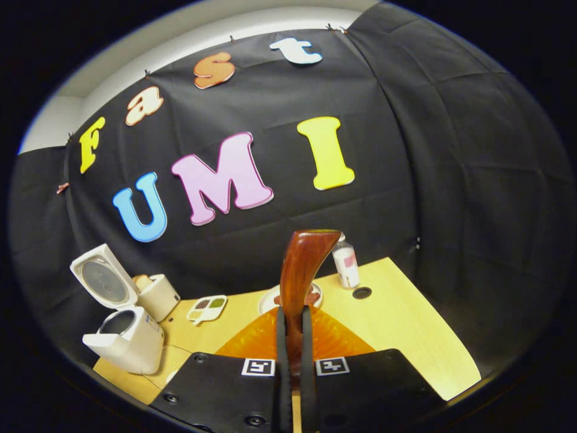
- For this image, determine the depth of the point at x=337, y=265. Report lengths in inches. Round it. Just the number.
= 19
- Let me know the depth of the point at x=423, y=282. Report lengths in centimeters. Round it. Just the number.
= 70
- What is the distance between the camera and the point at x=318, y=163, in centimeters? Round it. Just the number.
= 68
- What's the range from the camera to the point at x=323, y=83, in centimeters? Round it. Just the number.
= 64
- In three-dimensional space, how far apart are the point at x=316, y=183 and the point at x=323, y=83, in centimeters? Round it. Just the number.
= 53
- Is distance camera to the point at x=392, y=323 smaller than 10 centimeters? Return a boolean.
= false
